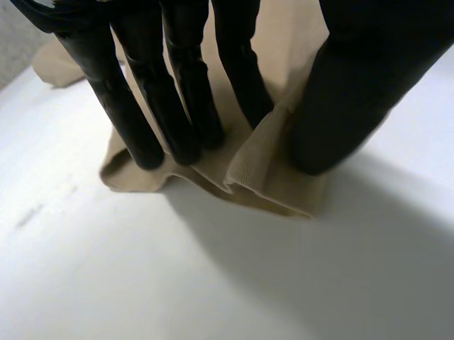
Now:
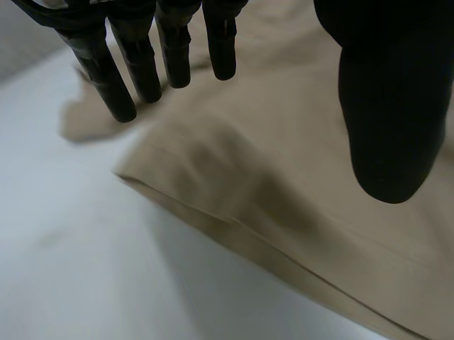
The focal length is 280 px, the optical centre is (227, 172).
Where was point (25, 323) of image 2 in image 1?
out of view
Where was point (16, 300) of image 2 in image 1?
out of view
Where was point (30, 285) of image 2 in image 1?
out of view
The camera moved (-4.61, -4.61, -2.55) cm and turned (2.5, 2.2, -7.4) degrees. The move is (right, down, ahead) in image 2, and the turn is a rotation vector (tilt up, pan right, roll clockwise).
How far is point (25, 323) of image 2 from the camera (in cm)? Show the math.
In image 1: out of view, so can't triangulate
Depth by eye ≈ 27.7 cm
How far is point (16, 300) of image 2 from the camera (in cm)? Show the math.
In image 1: out of view, so can't triangulate
Depth by eye ≈ 29.1 cm
